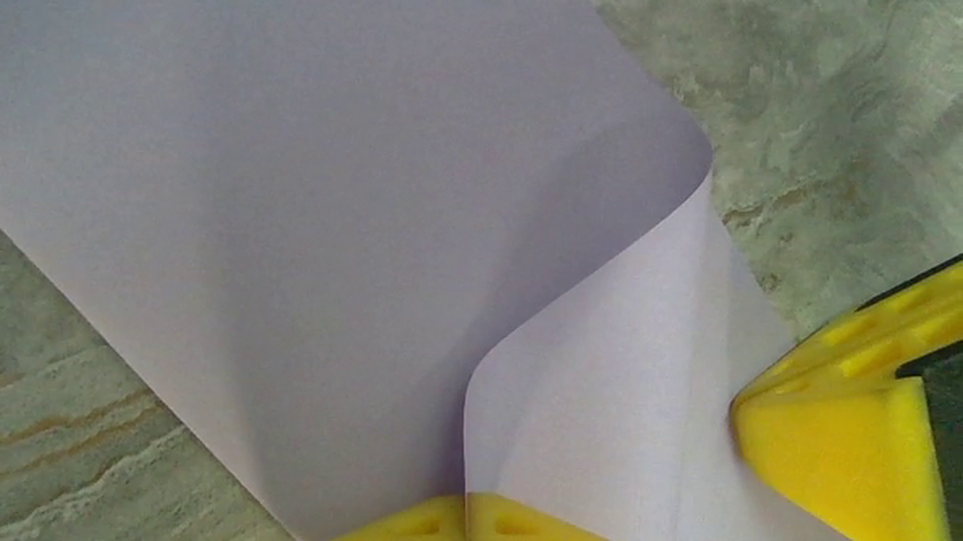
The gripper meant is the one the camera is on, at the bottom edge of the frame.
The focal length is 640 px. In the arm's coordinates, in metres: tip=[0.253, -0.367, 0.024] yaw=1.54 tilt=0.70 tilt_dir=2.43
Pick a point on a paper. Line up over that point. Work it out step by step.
Paper: at (311, 147)
Spot straight below the gripper: (441, 520)
Gap right in the picture ≈ -0.022 m
Gap up in the picture ≈ 0.056 m
Picture right, in the arm's axes = (cos(yaw), sin(yaw)) = (cos(1.54), sin(1.54)) = (0.031, 1.000)
Picture up, in the arm's axes = (-sin(yaw), cos(yaw)) = (-1.000, 0.031)
Move = gap right × picture right + gap up × picture up = -0.022 × (0.031, 1.000) + 0.056 × (-1.000, 0.031) = (-0.057, -0.020) m
Goal = tip + move = (0.253, -0.367) + (-0.057, -0.020) = (0.196, -0.387) m
Distance to move = √((-0.057)² + (-0.020)²) = 0.060 m
Already lined up (within 0.02 m)? 0.060 ≥ 0.02, so no
